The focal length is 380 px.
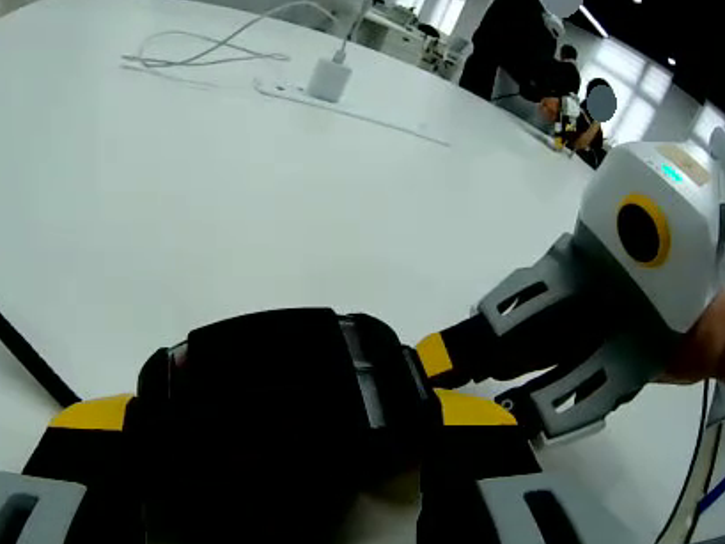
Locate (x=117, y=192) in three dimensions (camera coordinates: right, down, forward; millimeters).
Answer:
(-152, -47, 195)

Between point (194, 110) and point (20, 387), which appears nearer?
point (20, 387)

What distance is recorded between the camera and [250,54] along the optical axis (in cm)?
49.3

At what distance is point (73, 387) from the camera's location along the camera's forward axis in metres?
0.114

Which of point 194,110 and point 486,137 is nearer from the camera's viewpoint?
point 194,110

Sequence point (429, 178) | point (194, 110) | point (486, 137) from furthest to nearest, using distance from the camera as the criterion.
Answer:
point (486, 137)
point (429, 178)
point (194, 110)

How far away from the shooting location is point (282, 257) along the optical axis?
0.226m

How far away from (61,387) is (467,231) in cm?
35.0

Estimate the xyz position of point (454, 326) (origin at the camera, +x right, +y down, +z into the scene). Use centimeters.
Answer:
(4.4, 2.6, 17.2)

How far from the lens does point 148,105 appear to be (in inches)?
10.91

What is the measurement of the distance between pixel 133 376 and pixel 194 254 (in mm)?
83

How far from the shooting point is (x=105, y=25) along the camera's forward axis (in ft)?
1.249

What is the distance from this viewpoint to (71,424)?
7.2cm

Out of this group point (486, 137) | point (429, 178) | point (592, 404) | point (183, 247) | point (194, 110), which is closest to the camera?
point (592, 404)

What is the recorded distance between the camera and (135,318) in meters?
0.151

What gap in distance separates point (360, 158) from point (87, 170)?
0.261 metres

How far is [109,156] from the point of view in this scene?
0.691ft

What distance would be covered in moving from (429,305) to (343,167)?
0.529 ft

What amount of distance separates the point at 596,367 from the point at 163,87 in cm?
42.2

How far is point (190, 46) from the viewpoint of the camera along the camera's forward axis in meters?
0.426

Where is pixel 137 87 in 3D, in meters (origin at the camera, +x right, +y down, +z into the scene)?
(-0.220, -0.182, 0.290)

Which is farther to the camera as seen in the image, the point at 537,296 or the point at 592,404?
the point at 537,296

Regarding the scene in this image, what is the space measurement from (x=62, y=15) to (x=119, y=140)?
46.2 centimetres
